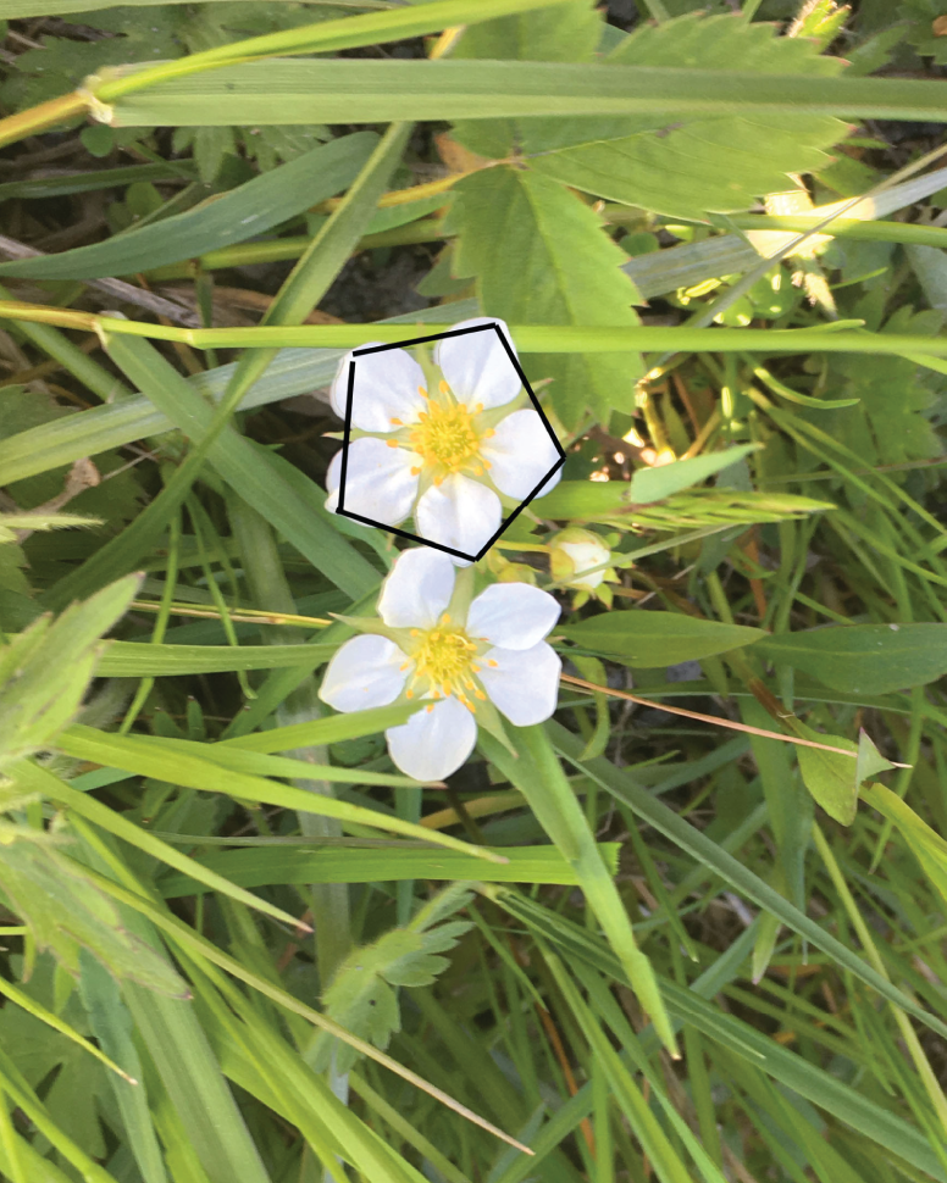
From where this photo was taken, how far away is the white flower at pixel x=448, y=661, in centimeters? 9.1
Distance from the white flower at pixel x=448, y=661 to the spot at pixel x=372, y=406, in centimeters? 2.2
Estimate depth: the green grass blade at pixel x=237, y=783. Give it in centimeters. 7.8
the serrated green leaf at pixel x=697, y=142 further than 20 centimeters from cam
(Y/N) N
